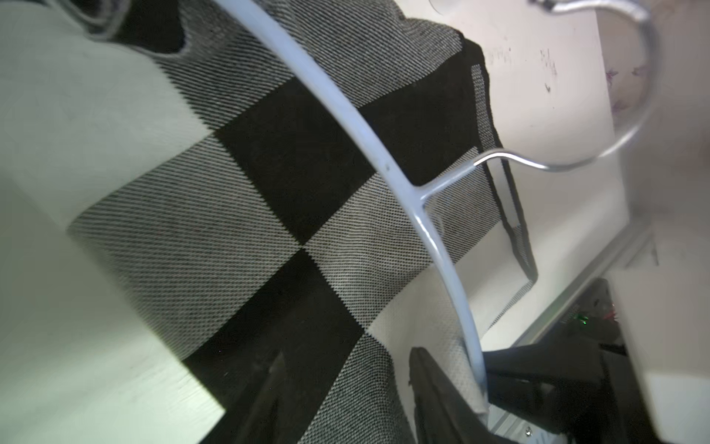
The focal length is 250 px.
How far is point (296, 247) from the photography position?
0.156 m

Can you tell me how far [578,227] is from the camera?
34.5cm

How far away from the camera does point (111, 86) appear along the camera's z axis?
0.385ft

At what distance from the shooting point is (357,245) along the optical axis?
0.175 metres

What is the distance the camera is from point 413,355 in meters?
0.089

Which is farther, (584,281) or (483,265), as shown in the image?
(584,281)

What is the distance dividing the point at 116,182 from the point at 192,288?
0.060 meters

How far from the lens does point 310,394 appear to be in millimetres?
162

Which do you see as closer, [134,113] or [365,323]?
[134,113]

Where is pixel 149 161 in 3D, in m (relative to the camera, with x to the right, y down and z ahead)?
(-0.100, -0.027, 0.124)

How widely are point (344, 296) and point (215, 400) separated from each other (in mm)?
92

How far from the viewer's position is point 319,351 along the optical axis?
165mm

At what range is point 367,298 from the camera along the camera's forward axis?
0.181 meters

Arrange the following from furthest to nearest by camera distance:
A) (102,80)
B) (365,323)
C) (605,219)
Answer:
(605,219), (365,323), (102,80)

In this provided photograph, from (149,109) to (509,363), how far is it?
0.731 ft

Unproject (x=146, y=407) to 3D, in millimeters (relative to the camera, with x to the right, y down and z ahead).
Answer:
(-109, 94, 133)

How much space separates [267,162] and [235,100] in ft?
0.111
